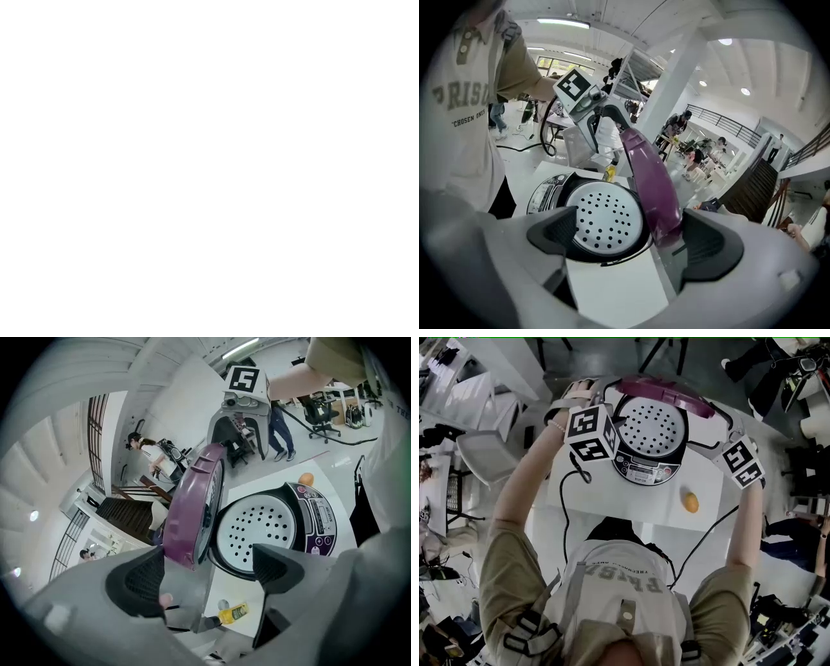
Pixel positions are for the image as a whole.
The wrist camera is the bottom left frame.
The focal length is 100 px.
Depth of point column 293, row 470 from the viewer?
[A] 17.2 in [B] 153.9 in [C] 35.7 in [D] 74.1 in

[A]

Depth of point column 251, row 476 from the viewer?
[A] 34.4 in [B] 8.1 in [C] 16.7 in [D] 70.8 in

[D]

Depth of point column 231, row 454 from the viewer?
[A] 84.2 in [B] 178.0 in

[A]

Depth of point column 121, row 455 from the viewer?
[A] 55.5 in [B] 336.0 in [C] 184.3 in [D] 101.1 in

[D]

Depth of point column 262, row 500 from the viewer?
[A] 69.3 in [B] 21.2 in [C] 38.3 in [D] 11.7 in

[D]

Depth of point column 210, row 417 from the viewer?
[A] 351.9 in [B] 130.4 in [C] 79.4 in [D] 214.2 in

[C]

